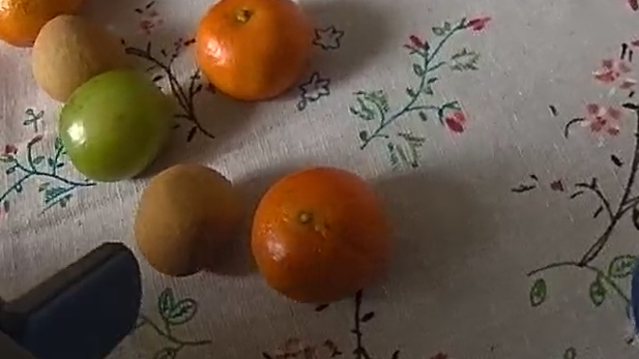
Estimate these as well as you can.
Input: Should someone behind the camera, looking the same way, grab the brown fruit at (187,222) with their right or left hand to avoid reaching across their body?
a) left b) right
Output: a
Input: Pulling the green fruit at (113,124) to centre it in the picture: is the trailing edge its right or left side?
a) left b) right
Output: a
